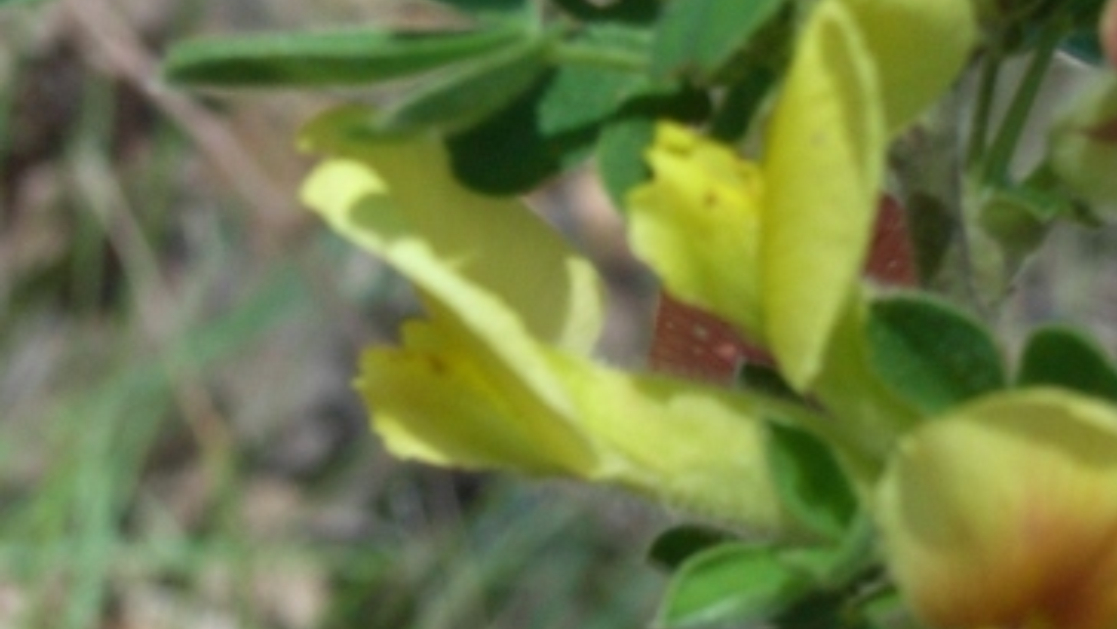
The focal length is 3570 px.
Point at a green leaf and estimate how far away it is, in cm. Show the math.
Position in the image: (326, 59)
Edge pixels: (167, 69), (517, 38)
Span in pixels = sqrt((517 - 167)^2 + (69 - 38)^2) = 351 px
Real span ≈ 1.7 cm
Distance from the camera = focal length * real span / span in pixels = 3570 * 1.7 / 351 = 17.3 cm
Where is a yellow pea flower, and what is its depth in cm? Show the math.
Position in the image: (520, 345)
Edge pixels: (305, 136), (784, 529)
Span in pixels = sqrt((784 - 305)^2 + (529 - 136)^2) = 620 px
Real span ≈ 3.1 cm
Distance from the camera = focal length * real span / span in pixels = 3570 * 3.1 / 620 = 17.9 cm
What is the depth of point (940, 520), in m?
0.16
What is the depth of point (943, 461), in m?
0.16
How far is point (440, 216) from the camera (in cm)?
17.8
